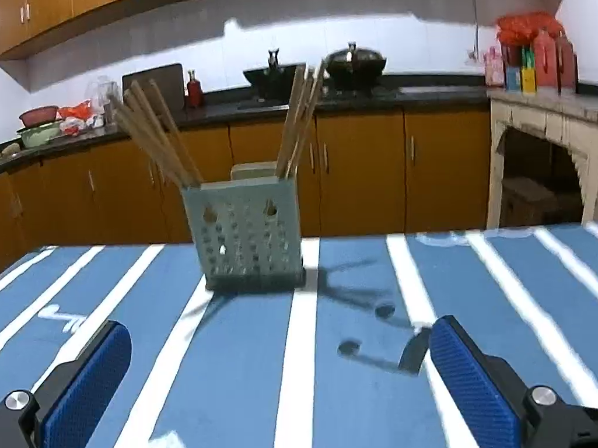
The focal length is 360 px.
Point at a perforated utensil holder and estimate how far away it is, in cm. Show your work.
Location: (244, 225)
Edges: (194, 240), (299, 230)
Apparent size = √((299 - 194)² + (240 - 230)²) = 105 px
True size ≈ 12.8 cm
Depth = focal length × true size / apparent size = 360 × 12.8 / 105 = 43.9 cm
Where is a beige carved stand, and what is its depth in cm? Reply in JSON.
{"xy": [545, 117], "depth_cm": 87.0}
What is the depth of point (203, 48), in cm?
194.3
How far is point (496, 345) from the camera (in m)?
0.294
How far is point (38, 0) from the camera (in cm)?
154.6
